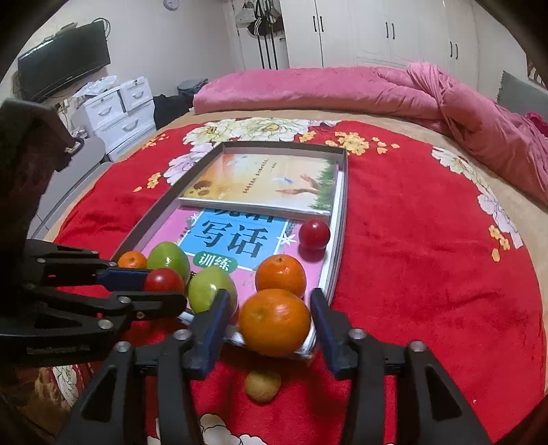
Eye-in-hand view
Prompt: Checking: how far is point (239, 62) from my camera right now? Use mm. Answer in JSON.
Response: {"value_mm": 2368}

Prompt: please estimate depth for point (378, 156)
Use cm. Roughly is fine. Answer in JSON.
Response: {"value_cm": 30}

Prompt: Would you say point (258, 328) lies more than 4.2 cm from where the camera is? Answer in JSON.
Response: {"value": true}

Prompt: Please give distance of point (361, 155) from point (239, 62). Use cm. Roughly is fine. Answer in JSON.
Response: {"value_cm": 339}

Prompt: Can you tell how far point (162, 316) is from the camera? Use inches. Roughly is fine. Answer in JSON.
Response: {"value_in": 5}

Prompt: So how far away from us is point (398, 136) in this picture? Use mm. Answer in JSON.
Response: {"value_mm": 349}

